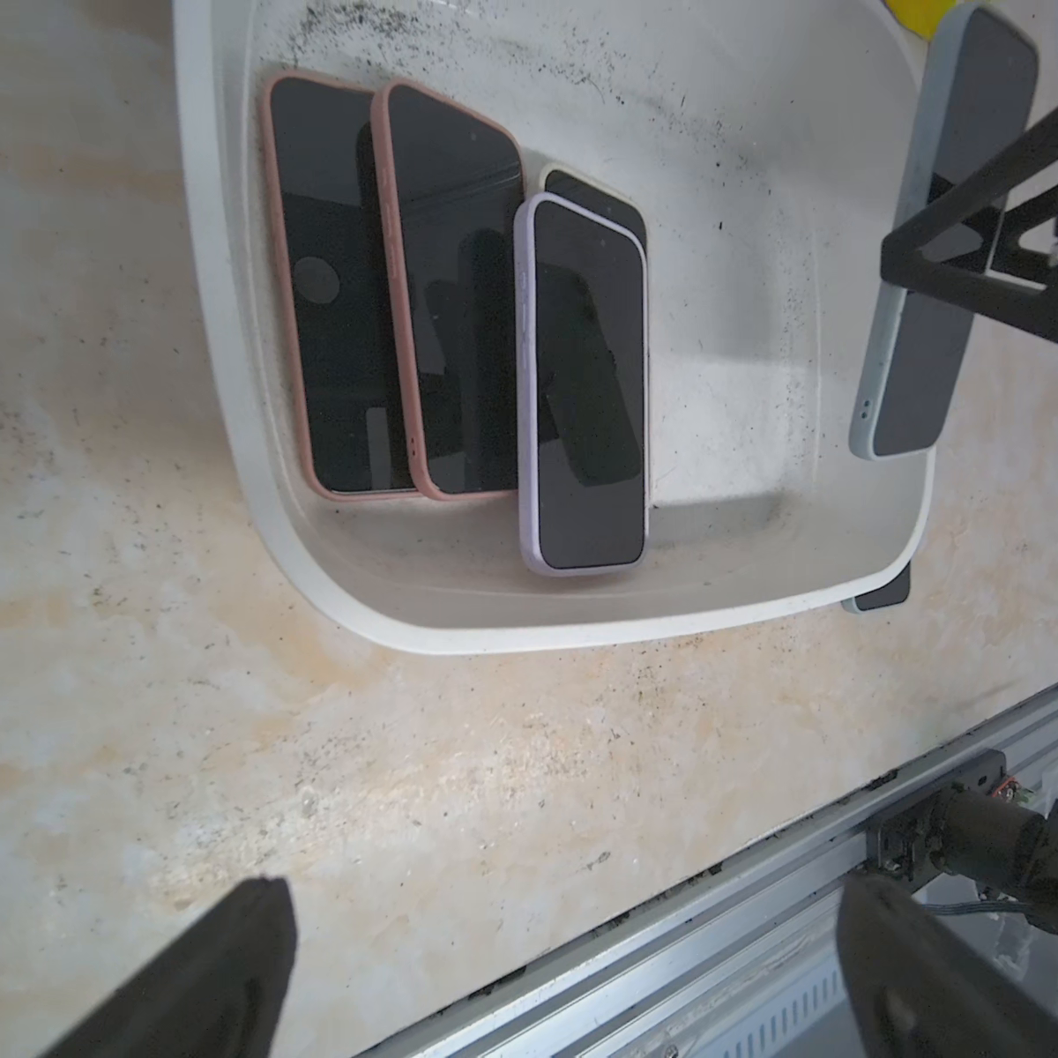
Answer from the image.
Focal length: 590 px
[request] Before I do anything, I need to know how wide the pink-edged phone near [318, 137] is. (Unit: cm) Return JSON.
[reply] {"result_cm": 4}
